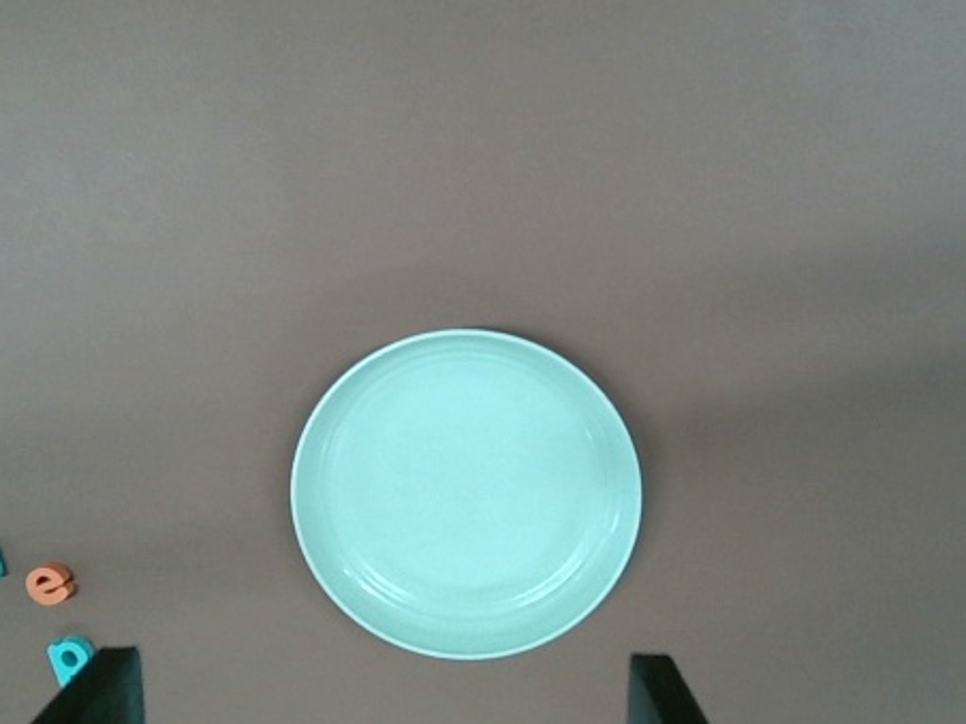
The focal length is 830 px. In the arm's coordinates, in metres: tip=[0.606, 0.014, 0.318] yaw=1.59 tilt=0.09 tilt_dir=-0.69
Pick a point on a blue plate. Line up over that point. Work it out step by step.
Blue plate: pixel (469, 479)
Going straight down, the gripper lands at: (455, 374)
Error right in the image ≈ 0.007 m
Error up in the image ≈ -0.063 m
Image right, in the arm's axes = (cos(yaw), sin(yaw)) = (cos(1.59), sin(1.59)) = (-0.019, 1.000)
Image up, in the arm's axes = (-sin(yaw), cos(yaw)) = (-1.000, -0.019)
Move = error right × image right + error up × image up = 0.007 × (-0.019, 1.000) + (-0.063) × (-1.000, -0.019) = (0.063, 0.008) m
Goal = tip + move = (0.606, 0.014) + (0.063, 0.008) = (0.669, 0.022) m
Length of the move = √(0.063² + 0.008²) = 0.064 m
Already lined up (within 0.02 m)? 0.064 ≥ 0.02, so no
